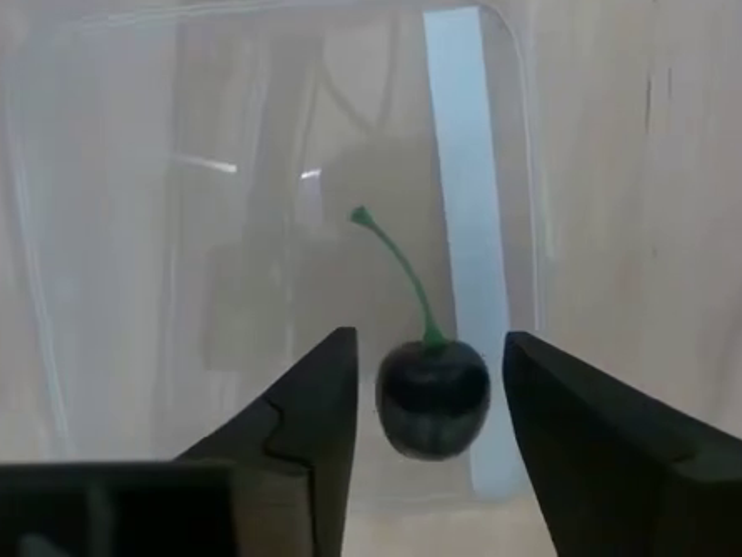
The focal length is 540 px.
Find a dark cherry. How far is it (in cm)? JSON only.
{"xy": [432, 384], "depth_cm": 10.5}
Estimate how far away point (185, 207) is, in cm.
12.5
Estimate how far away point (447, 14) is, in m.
0.116
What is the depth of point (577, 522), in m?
0.078
